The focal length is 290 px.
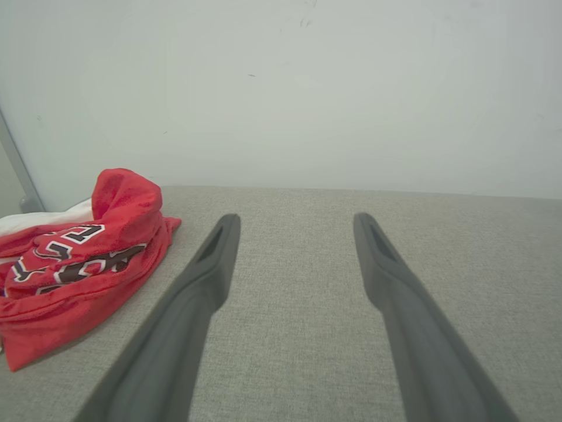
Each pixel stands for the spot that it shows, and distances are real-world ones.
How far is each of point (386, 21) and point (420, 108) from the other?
0.585ft

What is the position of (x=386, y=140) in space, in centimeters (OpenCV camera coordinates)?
(22.9, -15.4, 59.9)

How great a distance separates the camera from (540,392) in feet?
0.58

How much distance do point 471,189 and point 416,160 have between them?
15.7cm

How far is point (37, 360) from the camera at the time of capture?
0.23 meters

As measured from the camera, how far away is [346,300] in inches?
10.00

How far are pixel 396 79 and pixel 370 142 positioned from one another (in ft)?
0.44

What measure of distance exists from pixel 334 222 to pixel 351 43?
0.37 meters

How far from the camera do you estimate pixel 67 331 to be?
23.0 centimetres

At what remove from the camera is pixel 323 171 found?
0.66 meters

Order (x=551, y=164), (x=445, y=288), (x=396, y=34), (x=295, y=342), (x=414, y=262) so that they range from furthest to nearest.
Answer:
(x=551, y=164), (x=396, y=34), (x=414, y=262), (x=445, y=288), (x=295, y=342)

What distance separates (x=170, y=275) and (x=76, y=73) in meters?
0.59

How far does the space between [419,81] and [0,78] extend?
923 millimetres

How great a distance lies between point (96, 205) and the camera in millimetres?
305

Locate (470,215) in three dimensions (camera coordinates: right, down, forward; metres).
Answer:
(0.258, 0.007, 0.365)

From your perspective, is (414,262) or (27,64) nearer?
(414,262)

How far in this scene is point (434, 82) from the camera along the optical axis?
52.9cm

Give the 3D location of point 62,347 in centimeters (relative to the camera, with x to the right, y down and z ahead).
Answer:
(-17.6, 11.0, 24.0)

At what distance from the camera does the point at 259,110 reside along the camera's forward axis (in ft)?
2.00

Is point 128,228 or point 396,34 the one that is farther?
point 396,34

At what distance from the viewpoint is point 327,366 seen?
208 millimetres

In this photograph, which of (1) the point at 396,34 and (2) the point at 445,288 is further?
(1) the point at 396,34

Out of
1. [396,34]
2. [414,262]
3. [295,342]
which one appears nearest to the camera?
[295,342]
